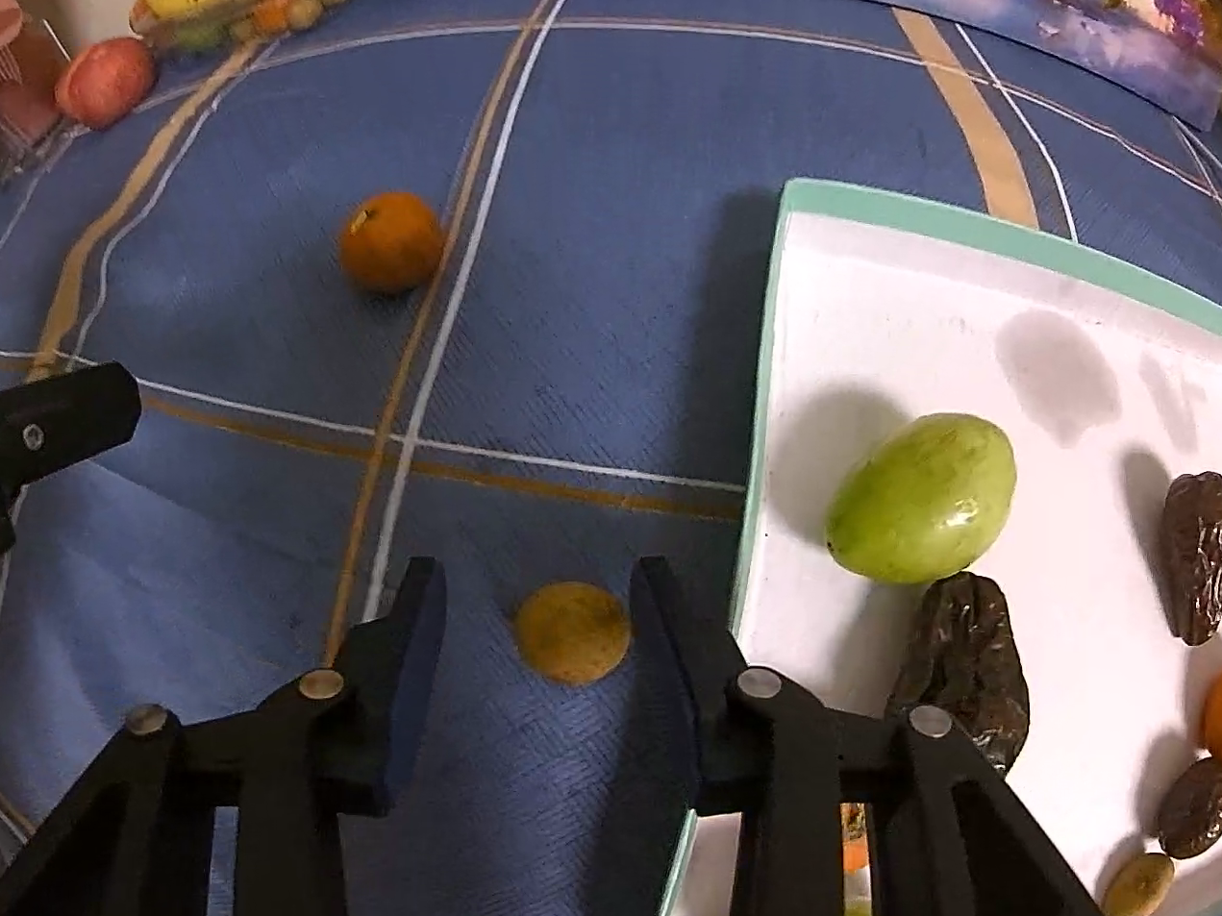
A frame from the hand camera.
In a 1x2 grid whose cells are indexed by increasing x, which cell contains the green fruit at x=922, y=498, column 1 or column 0?
A) column 1 B) column 0
Answer: A
Asked which side of the small yellow-brown fruit at x=571, y=632 the green fruit at x=922, y=498 is on, which answer would be a lie, left or right?
A) left B) right
Answer: A
